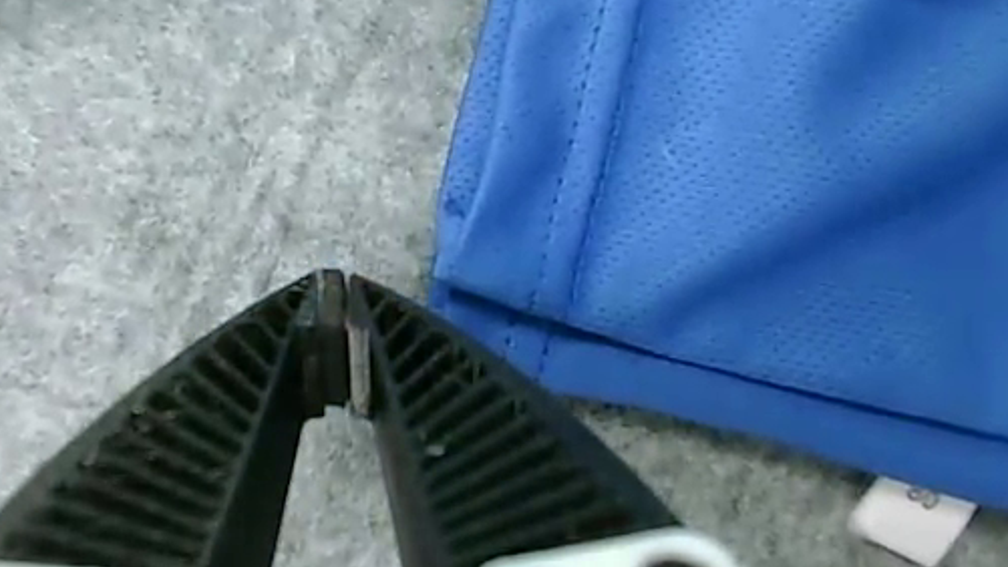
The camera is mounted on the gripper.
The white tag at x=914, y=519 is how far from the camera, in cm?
The camera is separated from the white tag at x=914, y=519 by 13.4 cm.
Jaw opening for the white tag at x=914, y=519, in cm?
To fit around the white tag at x=914, y=519, the fingers should spread 1.0 cm.
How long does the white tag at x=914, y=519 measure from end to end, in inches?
Measured along its longest side, the white tag at x=914, y=519 is about 0.6 in.
